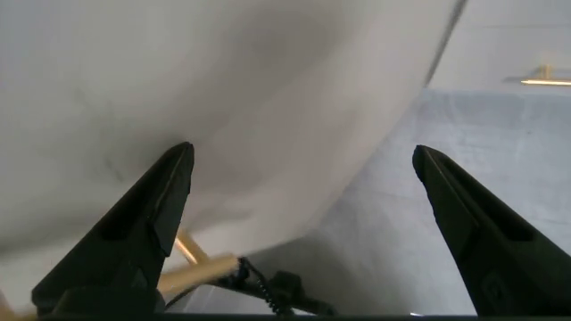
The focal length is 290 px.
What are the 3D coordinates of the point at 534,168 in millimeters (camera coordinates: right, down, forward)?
(535, 20, 620)

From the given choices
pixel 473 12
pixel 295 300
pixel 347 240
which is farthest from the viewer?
pixel 347 240

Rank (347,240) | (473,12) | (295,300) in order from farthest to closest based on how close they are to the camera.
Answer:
(347,240) > (295,300) > (473,12)

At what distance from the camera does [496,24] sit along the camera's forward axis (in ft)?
1.278

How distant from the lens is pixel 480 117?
666 millimetres

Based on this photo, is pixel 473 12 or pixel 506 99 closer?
pixel 473 12

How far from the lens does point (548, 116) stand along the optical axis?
62.5cm

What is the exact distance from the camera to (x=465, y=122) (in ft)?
2.212

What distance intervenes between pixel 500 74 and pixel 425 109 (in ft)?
0.667

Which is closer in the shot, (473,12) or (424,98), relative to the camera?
(473,12)

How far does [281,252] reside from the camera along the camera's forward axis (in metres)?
0.753

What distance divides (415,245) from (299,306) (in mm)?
322

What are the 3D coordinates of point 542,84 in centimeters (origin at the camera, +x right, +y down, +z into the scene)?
(44.1, -12.8, 49.6)

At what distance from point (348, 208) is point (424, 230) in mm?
176

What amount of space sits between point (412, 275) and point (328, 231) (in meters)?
0.208

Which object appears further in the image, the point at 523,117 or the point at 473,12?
the point at 523,117

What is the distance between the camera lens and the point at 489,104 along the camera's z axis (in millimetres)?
663

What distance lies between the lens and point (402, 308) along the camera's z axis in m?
0.656

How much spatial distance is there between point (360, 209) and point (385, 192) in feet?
0.241

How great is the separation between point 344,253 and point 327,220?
0.087 m

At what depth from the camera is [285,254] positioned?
2.444 ft

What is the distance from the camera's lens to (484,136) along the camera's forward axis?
65.7cm

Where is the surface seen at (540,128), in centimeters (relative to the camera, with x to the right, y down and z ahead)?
(55.2, -6.5, 62.7)
